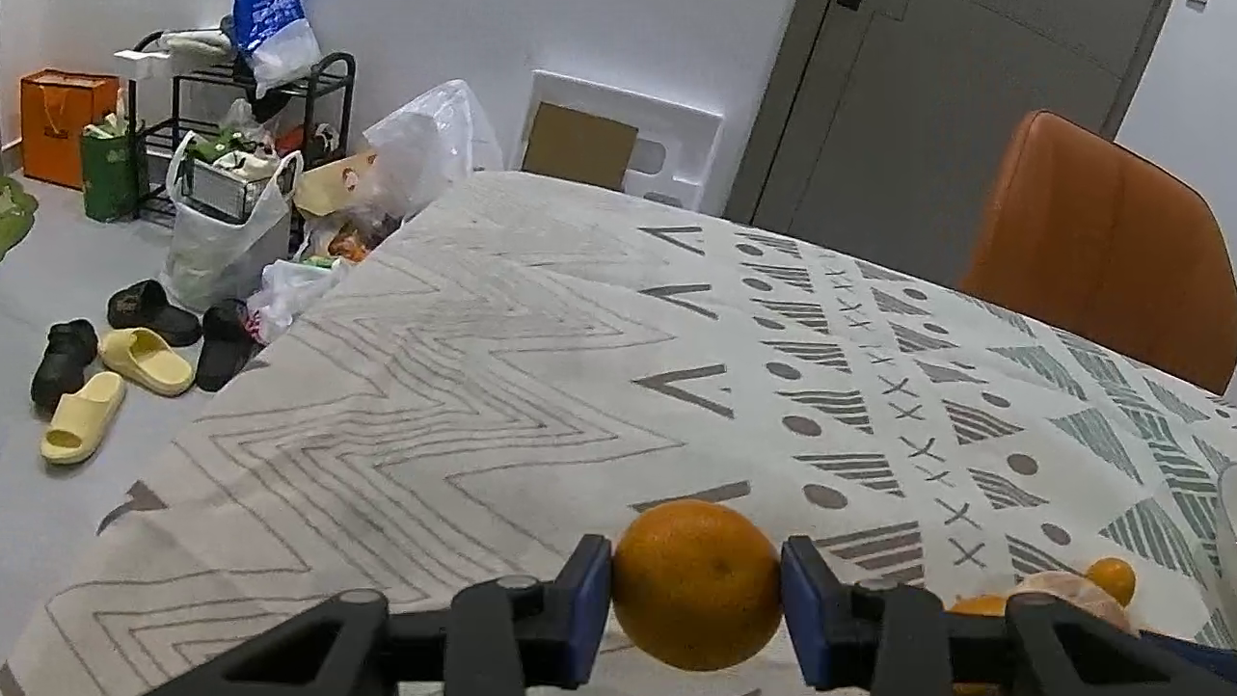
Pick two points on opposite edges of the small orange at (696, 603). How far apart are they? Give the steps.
Real size ~ 3.4 cm
Edges: (696, 500), (696, 670)
Apparent size = 670 - 500 = 170 px
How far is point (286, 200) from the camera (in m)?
1.32
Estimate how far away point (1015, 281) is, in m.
0.70
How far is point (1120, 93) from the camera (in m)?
1.48
